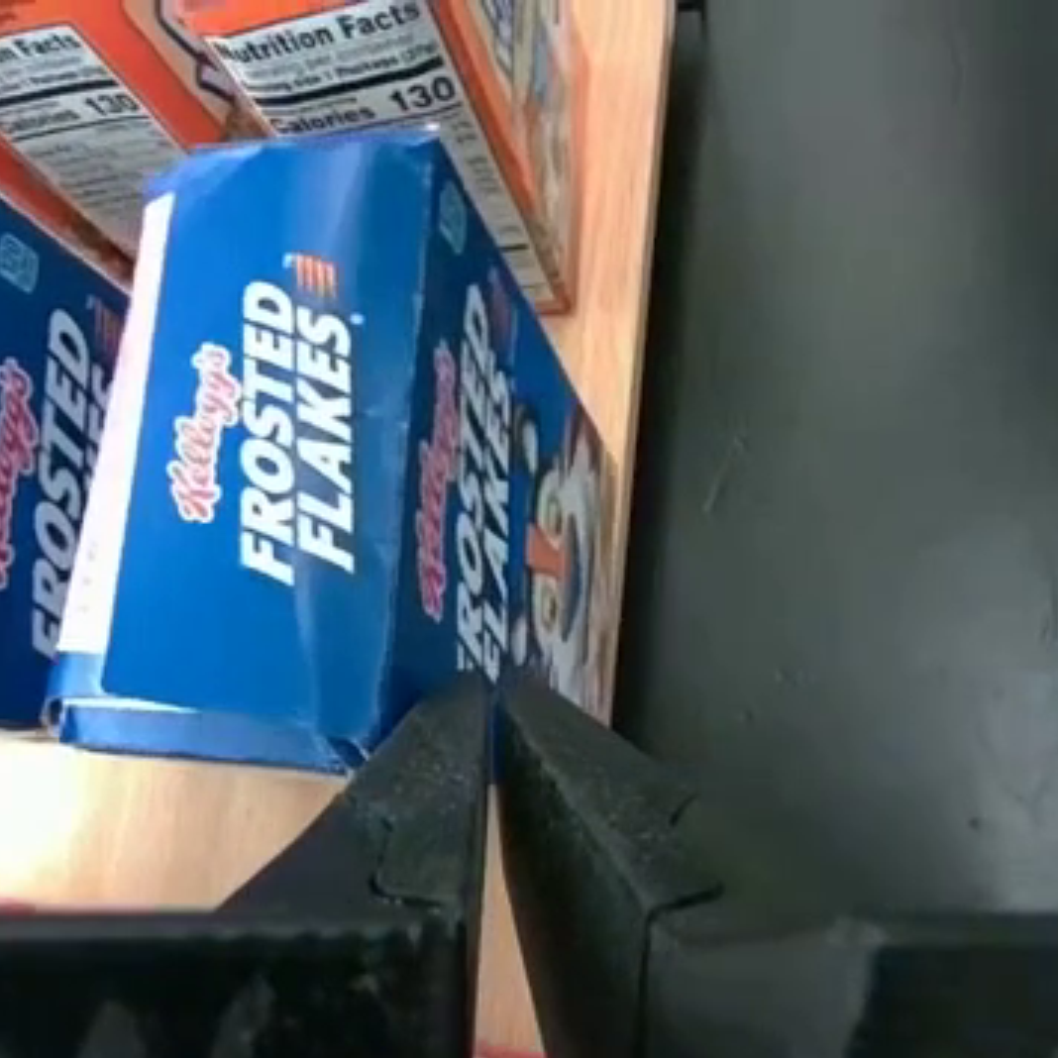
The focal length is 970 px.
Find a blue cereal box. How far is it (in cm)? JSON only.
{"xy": [343, 533], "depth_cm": 9.7}
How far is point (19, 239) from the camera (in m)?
0.14
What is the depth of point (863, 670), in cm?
22.8
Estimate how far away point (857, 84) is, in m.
0.26
